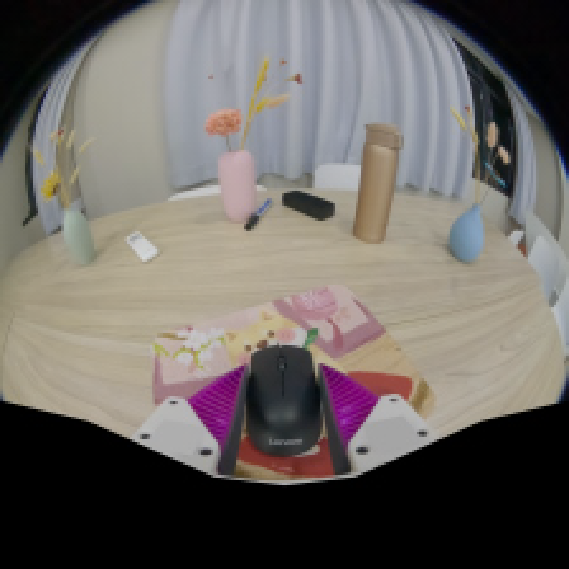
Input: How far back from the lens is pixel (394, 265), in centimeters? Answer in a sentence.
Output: The distance between the lens and pixel (394, 265) is 33.9 cm.
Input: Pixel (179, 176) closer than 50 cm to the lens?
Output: no
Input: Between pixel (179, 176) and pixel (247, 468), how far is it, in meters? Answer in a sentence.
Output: The distance of pixel (247, 468) from pixel (179, 176) is about 1.053 m.
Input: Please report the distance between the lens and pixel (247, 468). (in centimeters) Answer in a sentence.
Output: The distance between the lens and pixel (247, 468) is 12.8 cm.
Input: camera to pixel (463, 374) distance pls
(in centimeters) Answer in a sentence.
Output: Pixel (463, 374) is at a depth of 18.1 cm.
